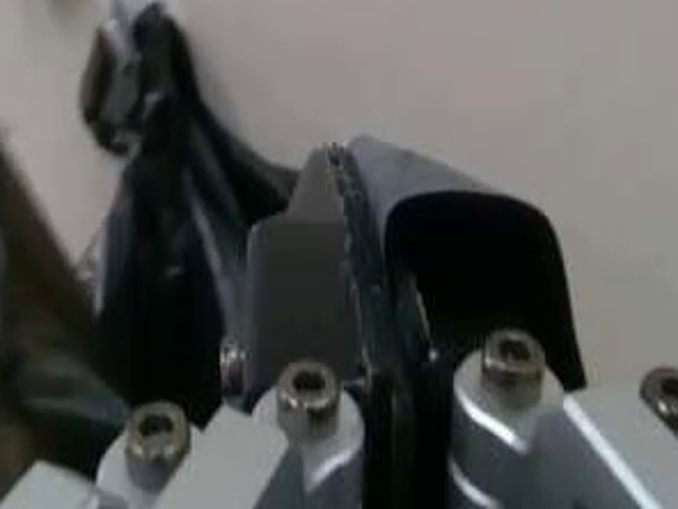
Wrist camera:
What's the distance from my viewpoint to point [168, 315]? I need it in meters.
0.456 m.
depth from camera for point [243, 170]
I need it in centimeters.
43.7 cm.
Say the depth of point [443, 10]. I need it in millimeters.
409 mm.
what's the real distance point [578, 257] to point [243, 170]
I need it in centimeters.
19.1 cm.
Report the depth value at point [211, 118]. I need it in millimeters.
446 mm.
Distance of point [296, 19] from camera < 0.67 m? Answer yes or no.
Yes.
